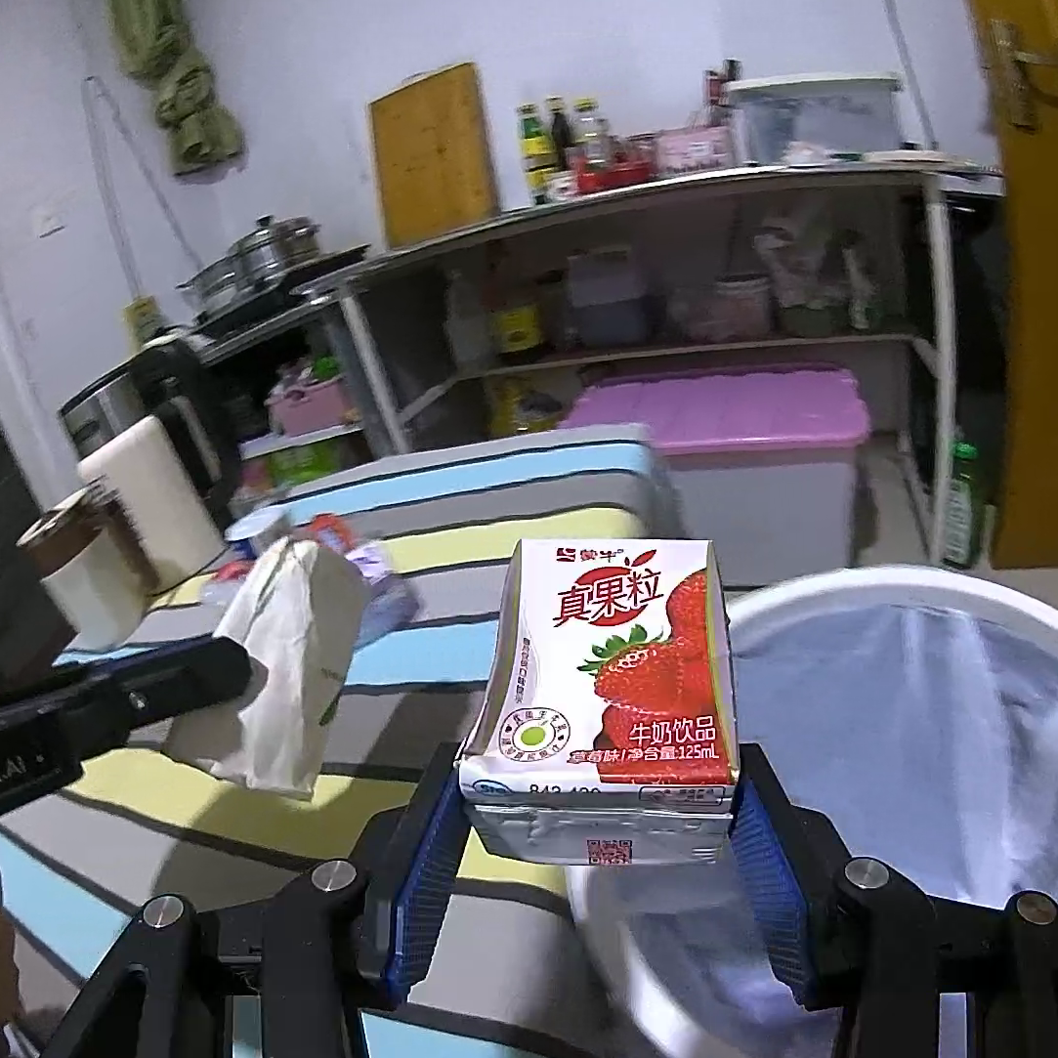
Query: In comparison to the carton at [600, 753], how is the pink storage box at [757, 448] placed relative to the camera: closer or farther?
Result: Farther
Query: Would a finger opening of 0.06 m be too small for the carton at [600, 753]?
Result: No
Query: Identify the direction, left or right, in which the pink storage box at [757, 448] must move to be horizontally centred in the picture.
Result: Left
Query: Is the pink storage box at [757, 448] located up or down from the carton at [600, 753], as seen in the picture?
Result: Up
